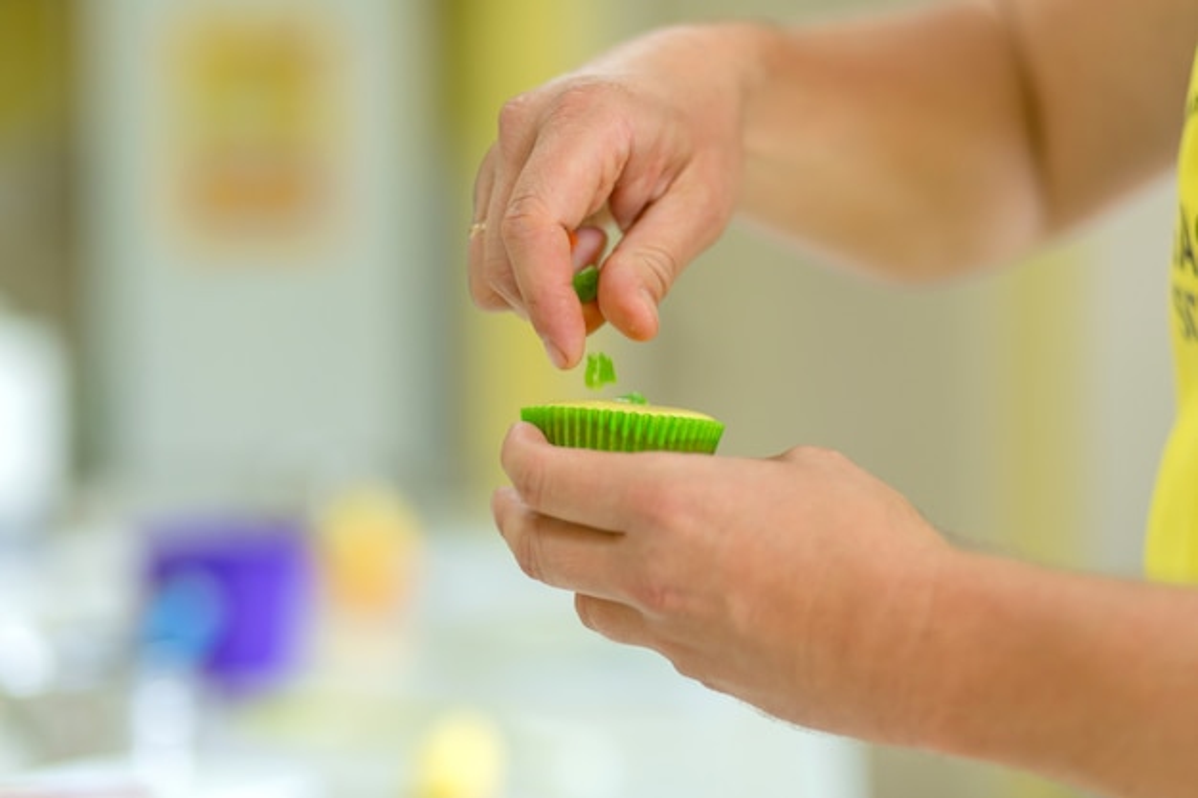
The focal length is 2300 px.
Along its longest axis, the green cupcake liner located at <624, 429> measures 7 cm.
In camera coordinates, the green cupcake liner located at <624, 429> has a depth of 76 cm.
